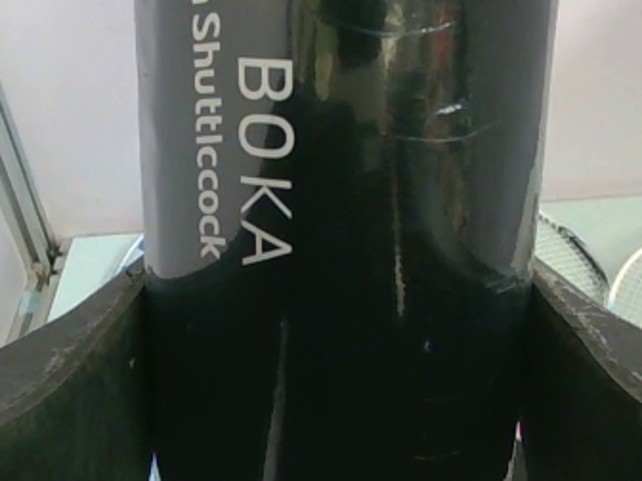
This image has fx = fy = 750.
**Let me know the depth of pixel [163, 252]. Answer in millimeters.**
I'd say 112 millimeters.

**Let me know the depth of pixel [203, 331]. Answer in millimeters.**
I'd say 109 millimeters.

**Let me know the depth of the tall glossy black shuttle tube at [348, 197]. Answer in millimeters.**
I'd say 96 millimeters.

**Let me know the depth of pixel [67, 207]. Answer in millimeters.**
I'd say 834 millimeters.

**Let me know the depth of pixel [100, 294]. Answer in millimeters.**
I'd say 122 millimeters.

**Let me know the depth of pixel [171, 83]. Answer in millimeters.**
I'd say 101 millimeters.

